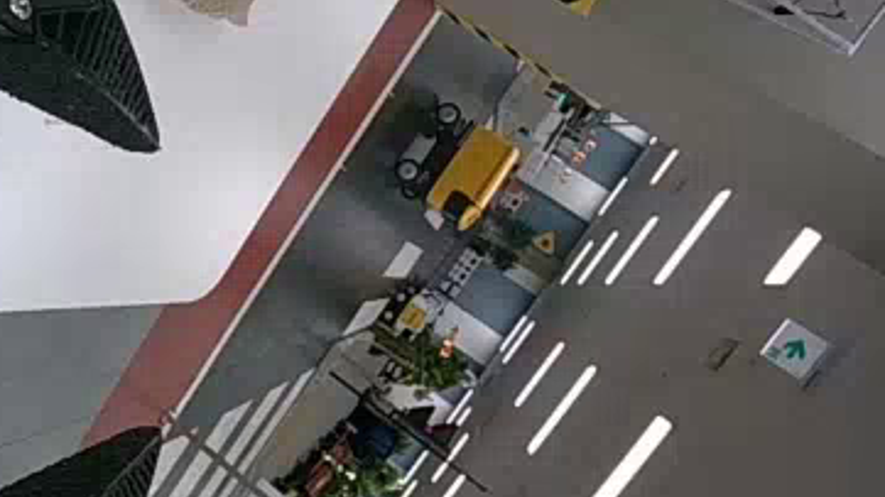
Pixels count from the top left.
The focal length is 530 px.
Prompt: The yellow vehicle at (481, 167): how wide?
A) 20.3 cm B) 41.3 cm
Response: B)

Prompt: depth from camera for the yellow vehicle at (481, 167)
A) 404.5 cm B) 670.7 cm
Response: A)

